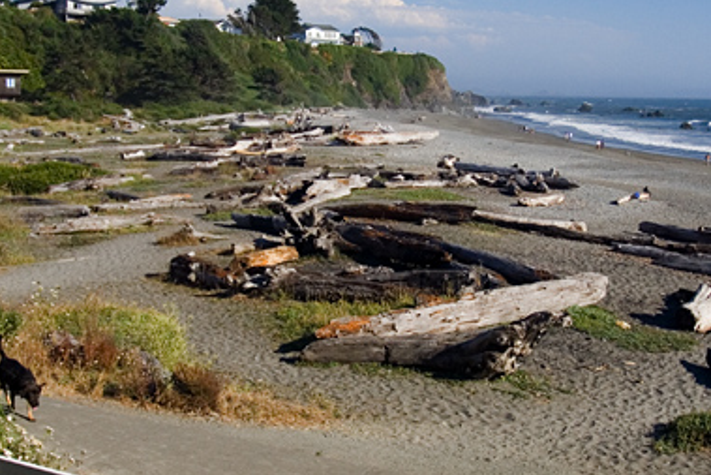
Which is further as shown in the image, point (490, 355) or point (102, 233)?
point (102, 233)

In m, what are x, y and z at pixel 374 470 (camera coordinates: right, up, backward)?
(0.21, -2.38, -8.87)

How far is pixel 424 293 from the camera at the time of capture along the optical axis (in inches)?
613

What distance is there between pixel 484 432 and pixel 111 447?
435cm

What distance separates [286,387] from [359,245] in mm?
7829

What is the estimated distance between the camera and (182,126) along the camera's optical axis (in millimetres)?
61837

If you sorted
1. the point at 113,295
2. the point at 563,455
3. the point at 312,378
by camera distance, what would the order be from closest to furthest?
the point at 563,455 < the point at 312,378 < the point at 113,295

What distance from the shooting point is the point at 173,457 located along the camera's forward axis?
8.69 m

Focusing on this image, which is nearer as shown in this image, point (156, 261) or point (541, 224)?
point (156, 261)

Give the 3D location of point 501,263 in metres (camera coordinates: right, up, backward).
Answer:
(3.05, -0.54, -17.46)

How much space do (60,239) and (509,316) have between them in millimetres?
13017

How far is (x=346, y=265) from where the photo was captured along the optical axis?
1857 centimetres

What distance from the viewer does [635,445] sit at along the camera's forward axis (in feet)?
33.2

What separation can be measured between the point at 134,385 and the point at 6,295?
6.23 meters

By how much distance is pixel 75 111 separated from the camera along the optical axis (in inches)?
2462

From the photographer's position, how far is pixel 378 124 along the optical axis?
67.3 metres

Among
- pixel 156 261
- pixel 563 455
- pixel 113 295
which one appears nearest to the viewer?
pixel 563 455

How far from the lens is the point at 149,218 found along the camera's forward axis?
966 inches

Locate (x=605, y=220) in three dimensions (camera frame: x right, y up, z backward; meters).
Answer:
(7.95, 0.54, -26.47)

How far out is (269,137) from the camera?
49060mm

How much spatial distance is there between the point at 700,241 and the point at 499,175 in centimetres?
1415

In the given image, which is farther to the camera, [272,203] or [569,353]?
[272,203]

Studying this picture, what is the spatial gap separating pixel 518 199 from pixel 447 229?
287 inches
